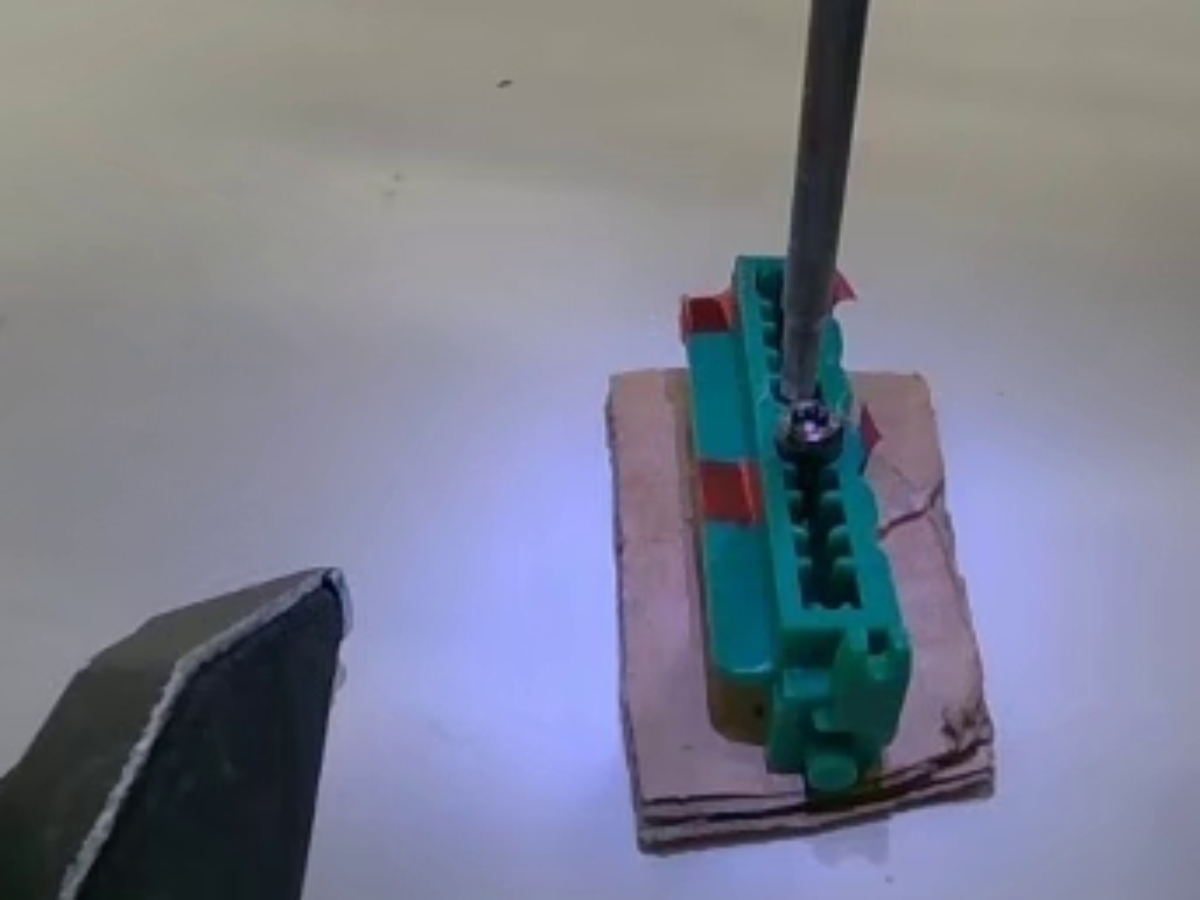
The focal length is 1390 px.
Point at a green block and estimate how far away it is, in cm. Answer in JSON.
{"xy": [795, 576], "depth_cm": 9.1}
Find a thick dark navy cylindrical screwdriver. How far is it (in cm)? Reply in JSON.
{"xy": [820, 243], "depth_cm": 9.6}
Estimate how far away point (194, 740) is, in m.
0.076
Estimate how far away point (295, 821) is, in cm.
9.2
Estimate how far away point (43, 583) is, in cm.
11.5
